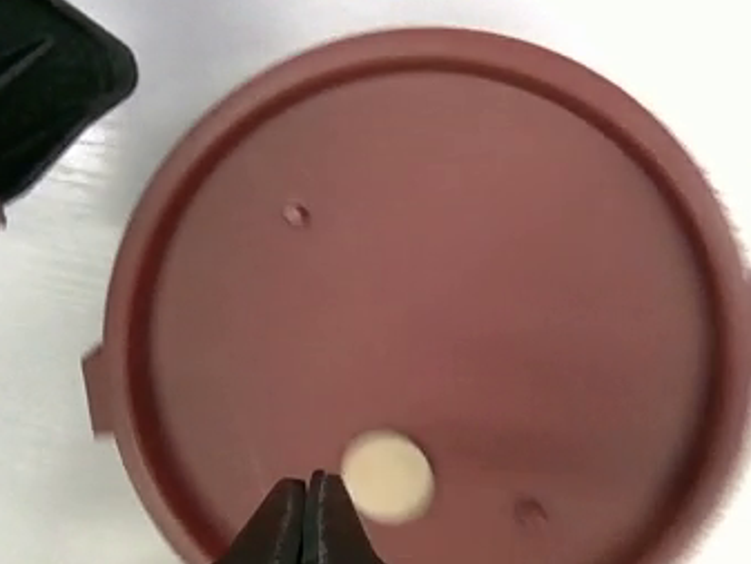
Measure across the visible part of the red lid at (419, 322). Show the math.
Real size ≈ 14.4 cm
Endpoints: (128, 233), (746, 422)
Size in pixels = sqrt((746 - 128)^2 + (422 - 233)^2) = 646 px
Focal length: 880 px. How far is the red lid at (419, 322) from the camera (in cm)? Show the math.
Depth = focal length * real size / size in pixels = 880 * 14.4 / 646 = 19.6 cm
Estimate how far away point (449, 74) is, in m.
0.188
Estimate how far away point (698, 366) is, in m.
0.191
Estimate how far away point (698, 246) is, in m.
0.185
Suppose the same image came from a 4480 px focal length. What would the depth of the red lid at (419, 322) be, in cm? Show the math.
Depth = focal length * real size / size in pixels = 4480 * 14.4 / 646 = 99.9 cm
